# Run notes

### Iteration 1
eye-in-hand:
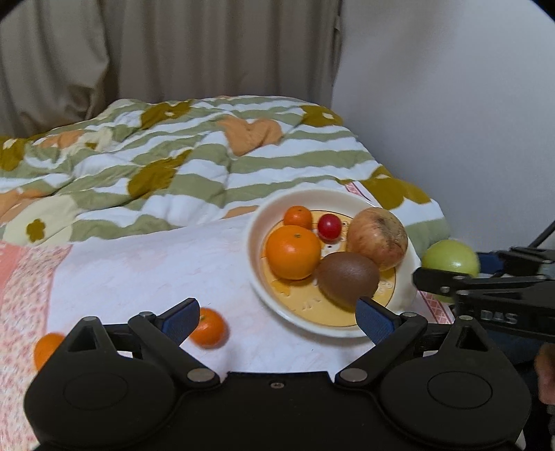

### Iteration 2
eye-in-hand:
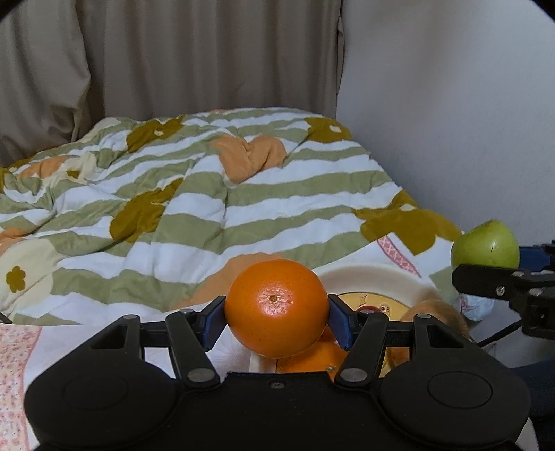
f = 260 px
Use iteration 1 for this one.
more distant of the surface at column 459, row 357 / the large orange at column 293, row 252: The large orange at column 293, row 252.
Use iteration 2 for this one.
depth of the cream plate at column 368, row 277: 23.8cm.
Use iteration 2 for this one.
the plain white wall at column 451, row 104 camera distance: 55.2cm.
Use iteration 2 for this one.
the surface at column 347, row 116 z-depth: 105.7cm.
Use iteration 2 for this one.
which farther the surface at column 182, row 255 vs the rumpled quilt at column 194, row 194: The rumpled quilt at column 194, row 194.
